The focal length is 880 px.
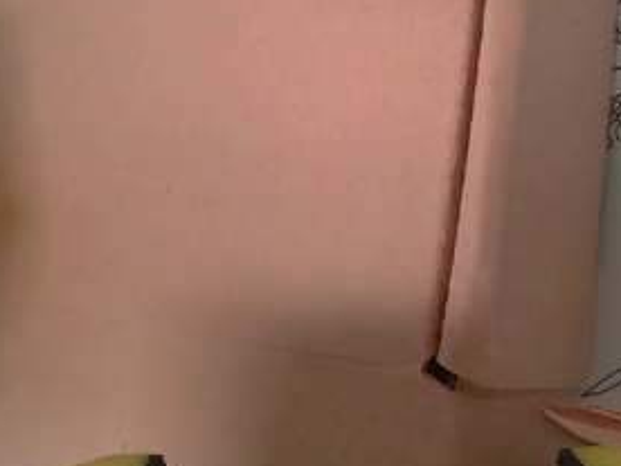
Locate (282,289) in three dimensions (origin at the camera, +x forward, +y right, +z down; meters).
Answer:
(0.107, -0.003, 0.007)

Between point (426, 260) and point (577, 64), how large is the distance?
0.125 ft

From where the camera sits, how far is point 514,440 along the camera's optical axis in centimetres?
9.9

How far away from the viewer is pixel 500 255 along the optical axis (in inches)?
3.80

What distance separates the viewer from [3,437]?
132 mm

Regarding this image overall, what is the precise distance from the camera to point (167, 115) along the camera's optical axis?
12.3 cm

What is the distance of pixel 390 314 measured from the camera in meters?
0.098

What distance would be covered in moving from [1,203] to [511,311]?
8.4 centimetres

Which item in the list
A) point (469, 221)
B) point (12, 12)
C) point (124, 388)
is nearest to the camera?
point (469, 221)

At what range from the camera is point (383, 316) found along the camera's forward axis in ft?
0.322

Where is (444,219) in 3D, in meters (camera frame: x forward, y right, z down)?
(0.097, 0.015, -0.002)

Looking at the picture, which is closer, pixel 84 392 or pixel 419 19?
pixel 419 19

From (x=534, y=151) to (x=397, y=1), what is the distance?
2.4 centimetres

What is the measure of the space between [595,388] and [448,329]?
44 mm

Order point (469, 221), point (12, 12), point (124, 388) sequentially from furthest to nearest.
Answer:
point (12, 12), point (124, 388), point (469, 221)

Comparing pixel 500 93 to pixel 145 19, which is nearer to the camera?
pixel 500 93

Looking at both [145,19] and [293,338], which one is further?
[145,19]

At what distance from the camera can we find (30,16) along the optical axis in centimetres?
14.5

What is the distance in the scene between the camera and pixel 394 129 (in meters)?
0.102

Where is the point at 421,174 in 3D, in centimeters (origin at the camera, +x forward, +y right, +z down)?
(9.9, 1.3, -0.7)

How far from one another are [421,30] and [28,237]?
0.070m

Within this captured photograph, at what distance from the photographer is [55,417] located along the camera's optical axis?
0.415 ft

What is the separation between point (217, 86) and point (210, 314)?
3.0 centimetres
